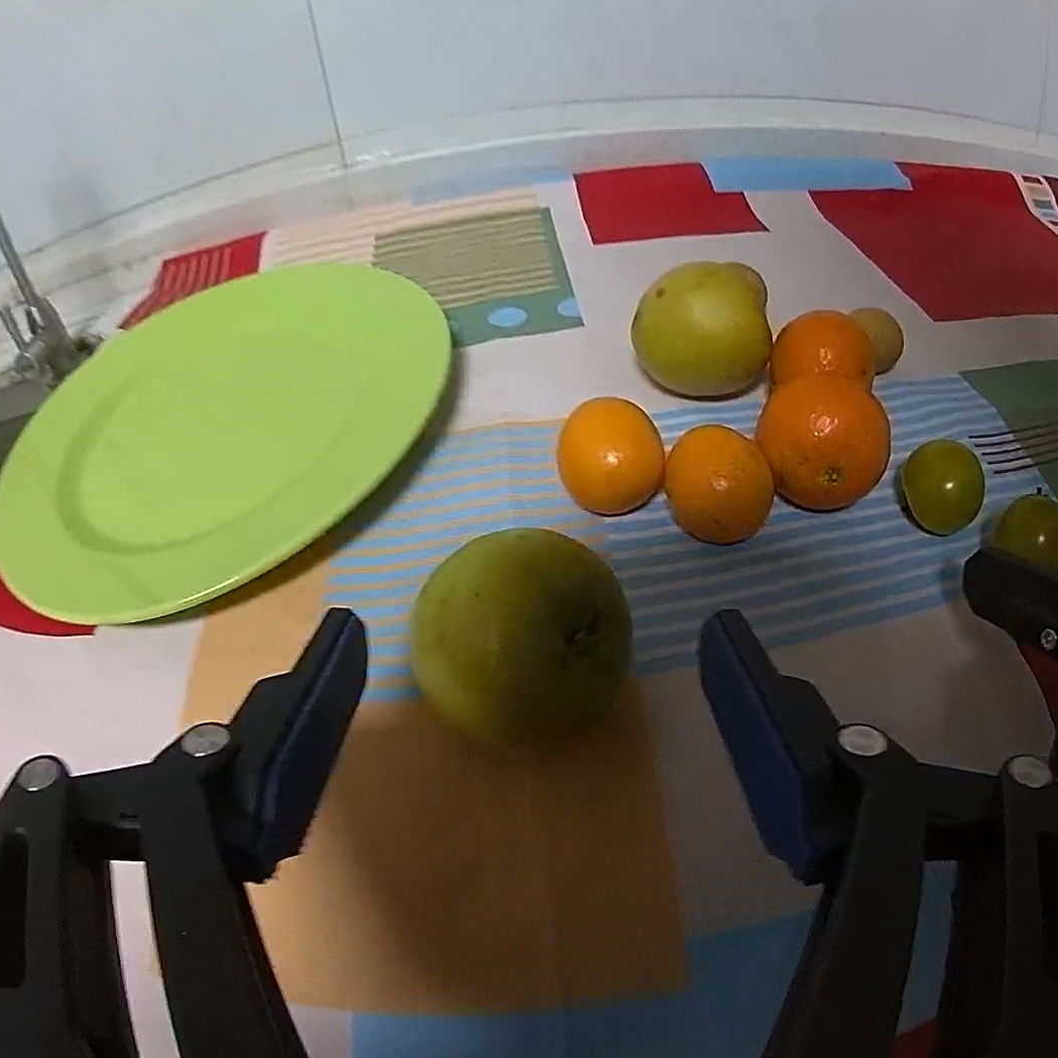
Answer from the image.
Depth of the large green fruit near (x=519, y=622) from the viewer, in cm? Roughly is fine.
12 centimetres
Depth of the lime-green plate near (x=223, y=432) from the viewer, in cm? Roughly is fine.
24 centimetres
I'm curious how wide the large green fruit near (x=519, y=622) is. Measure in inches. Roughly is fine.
2 inches
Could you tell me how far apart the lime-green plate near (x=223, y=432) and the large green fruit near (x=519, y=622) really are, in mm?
179 millimetres
